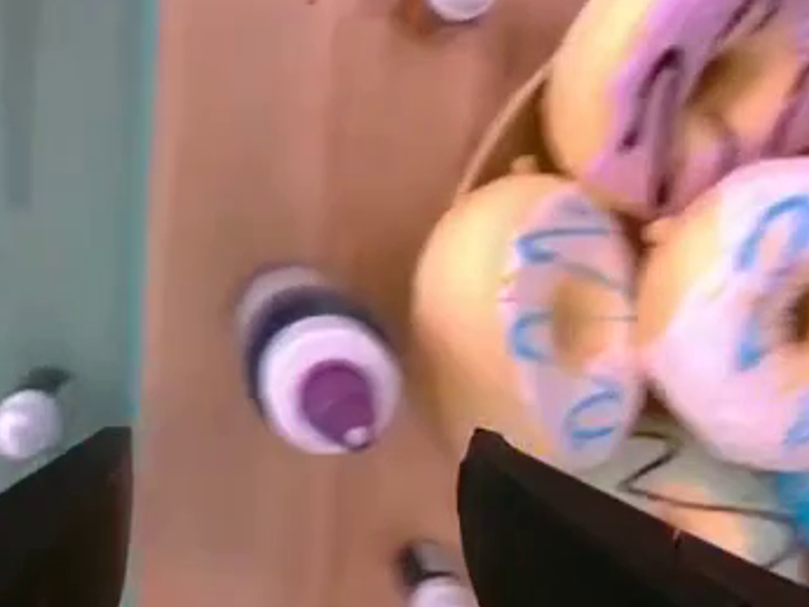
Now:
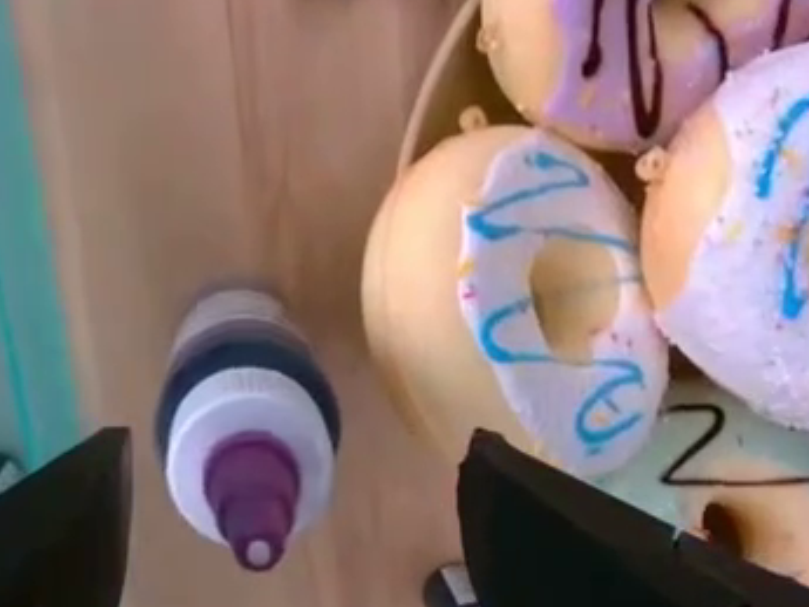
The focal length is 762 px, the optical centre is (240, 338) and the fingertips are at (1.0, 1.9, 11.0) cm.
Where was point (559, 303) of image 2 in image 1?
[568, 325]
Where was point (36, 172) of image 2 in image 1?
[148, 133]
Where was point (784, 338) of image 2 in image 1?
[736, 385]
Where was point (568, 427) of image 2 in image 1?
[560, 422]
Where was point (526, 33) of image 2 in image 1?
[584, 107]
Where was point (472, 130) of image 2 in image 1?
[524, 173]
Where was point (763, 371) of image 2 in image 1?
[716, 408]
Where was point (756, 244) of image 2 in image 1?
[727, 307]
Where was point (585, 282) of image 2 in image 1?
[591, 312]
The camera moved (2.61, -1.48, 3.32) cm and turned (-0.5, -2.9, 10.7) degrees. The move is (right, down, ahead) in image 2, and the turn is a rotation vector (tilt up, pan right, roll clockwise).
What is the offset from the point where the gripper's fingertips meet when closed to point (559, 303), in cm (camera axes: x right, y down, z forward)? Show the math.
In image 1: (568, 325)
Lens distortion: small
Corrected for the turn = (568, 325) rotated by (0.5, 2.9, -10.7) degrees = (606, 252)
Shift in y = 252 - 303 = -51 px
Pixels from centre = 252 - 338 = -86 px
Depth = (focal length × move down - pixels from centre × move ahead) / shift = (762 × (-1.48) - (-86) × 3.32) / (-51) = (-1127.76 - (-285.52)) / (-51) = -842.24 / (-51) = 16.5 cm
Right of the camera = (x - centre x) × depth / focal length = (559 - 240) × 16.5 / 762 = 6.9 cm
Down from the camera = (y - centre y) × depth / focal length = (303 - 338) × 16.5 / 762 = -0.8 cm
Offset = (right, down, depth) - fingertips = (6.9, -0.8, 16.5) - (1.0, 1.9, 11.0) = (5.9, -2.7, 5.5) cm
If I closed now, would that point be between the fingertips? no
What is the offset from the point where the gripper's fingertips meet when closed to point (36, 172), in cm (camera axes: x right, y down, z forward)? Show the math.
In image 1: (148, 133)
Lens distortion: small
Corrected for the turn = (148, 133) rotated by (0.5, 2.9, -10.7) degrees = (150, 144)
Shift in x = 150 - 36 = 114 px
Pixels from centre = 150 - 240 = -90 px
Depth = (focal length × move right - pixels from centre × move ahead) / shift = (762 × 2.61 - (-90) × 3.32) / 114 = (1988.82 - (-298.8)) / 114 = 2287.62 / 114 = 20.1 cm
Right of the camera = (x - centre x) × depth / focal length = (36 - 240) × 20.1 / 762 = -5.4 cm
Down from the camera = (y - centre y) × depth / focal length = (172 - 338) × 20.1 / 762 = -4.4 cm
Offset = (right, down, depth) - fingertips = (-5.4, -4.4, 20.1) - (1.0, 1.9, 11.0) = (-6.4, -6.3, 9.1) cm
If I closed now, would that point be between the fingertips? no
